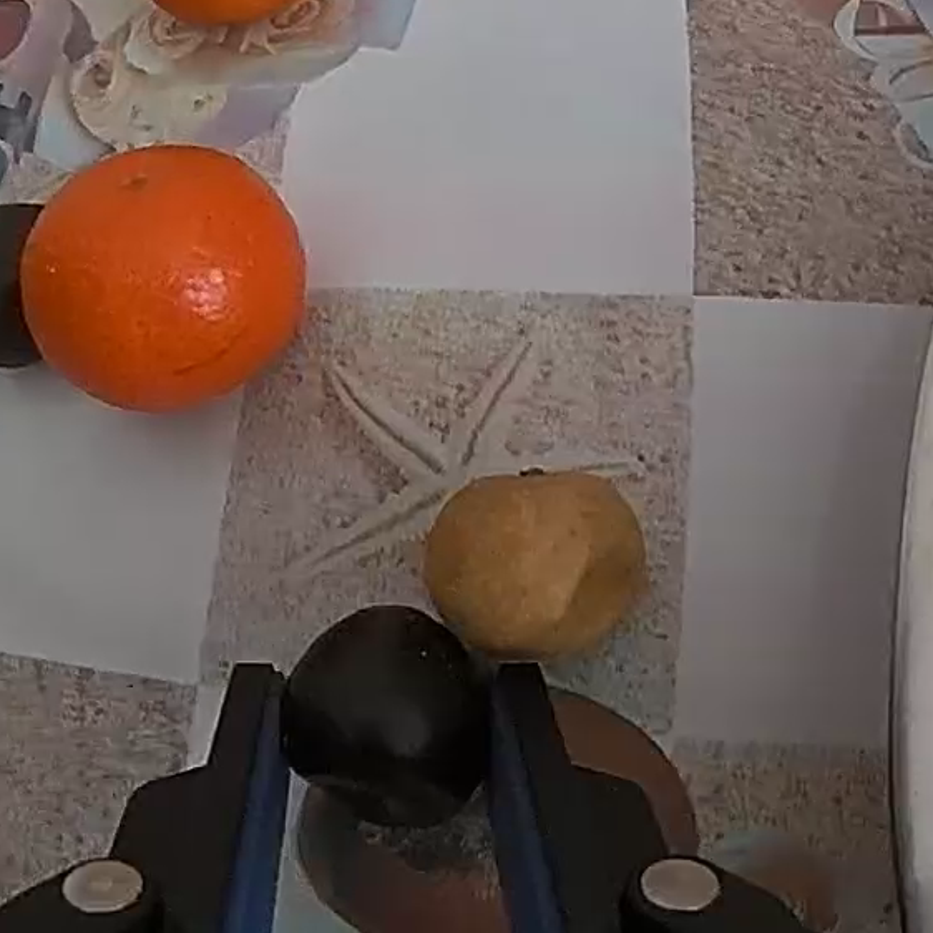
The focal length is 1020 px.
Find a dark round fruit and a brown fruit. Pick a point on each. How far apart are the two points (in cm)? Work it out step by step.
Dark round fruit: pixel (382, 719), depth ~ 11.1 cm
Brown fruit: pixel (530, 563), depth ~ 11.3 cm
Gap in the image plane ~ 2.4 cm
Depth gap = 11.3 - 11.1 = 0.2 cm
Total distance = sqrt(gap in the image plane**2 + depth gap**2) = sqrt(2.4**2 + 0.2**2) = 2.4 cm
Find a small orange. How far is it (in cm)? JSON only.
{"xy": [161, 278], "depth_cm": 12.8}
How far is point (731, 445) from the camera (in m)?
0.133
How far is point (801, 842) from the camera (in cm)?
11.5
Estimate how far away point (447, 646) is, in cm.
11.9
